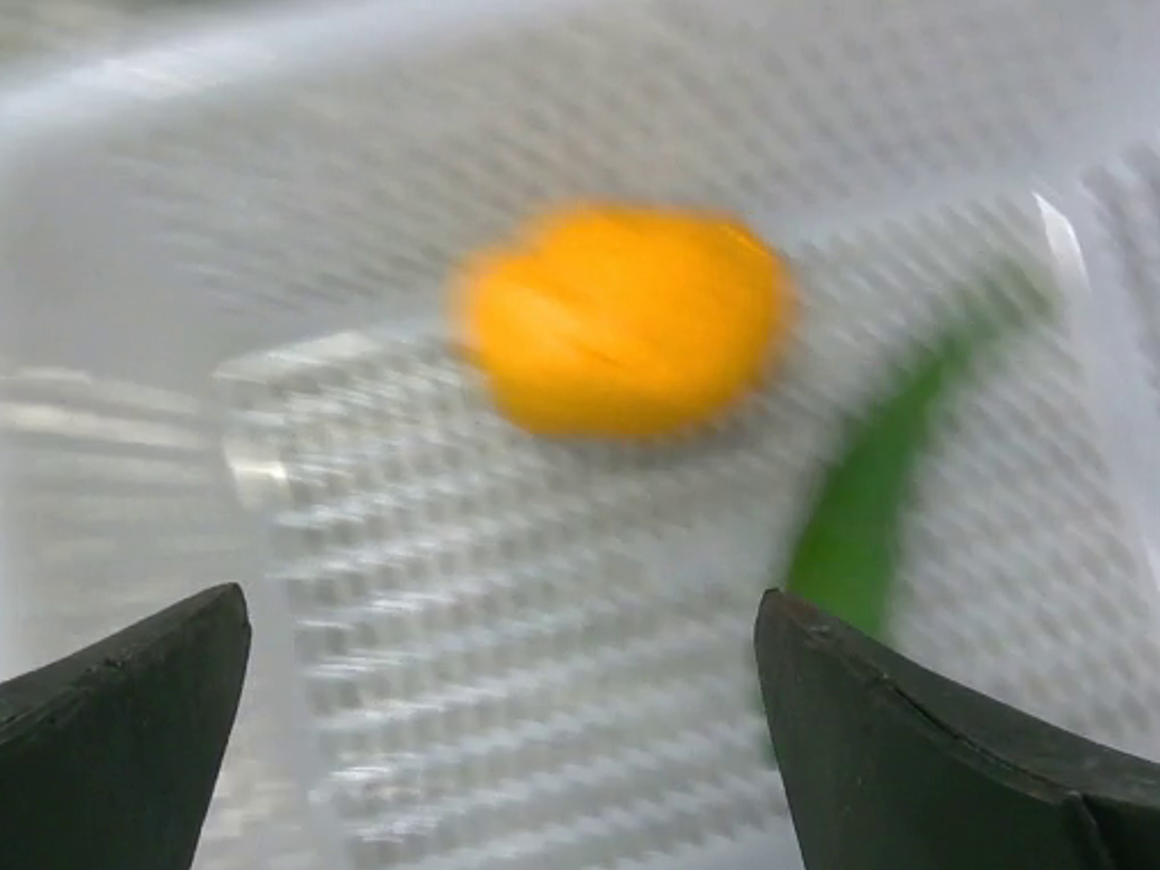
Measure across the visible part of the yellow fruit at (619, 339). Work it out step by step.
True size ≈ 6.2 cm
Endpoints: (617, 434), (624, 206)
Size in pixels = √((624 − 617)² + (434 − 206)²) = 228 px
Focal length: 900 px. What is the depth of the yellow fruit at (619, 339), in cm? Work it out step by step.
Distance = focal length × true size ÷ size in pixels = 900 × 6.2 ÷ 228 = 24.5 cm
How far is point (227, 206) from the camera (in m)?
0.289
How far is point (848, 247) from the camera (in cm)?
29.1
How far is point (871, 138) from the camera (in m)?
0.291
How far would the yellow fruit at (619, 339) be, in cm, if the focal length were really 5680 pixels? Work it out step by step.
Distance = focal length × true size ÷ size in pixels = 5680 × 6.2 ÷ 228 = 154.5 cm
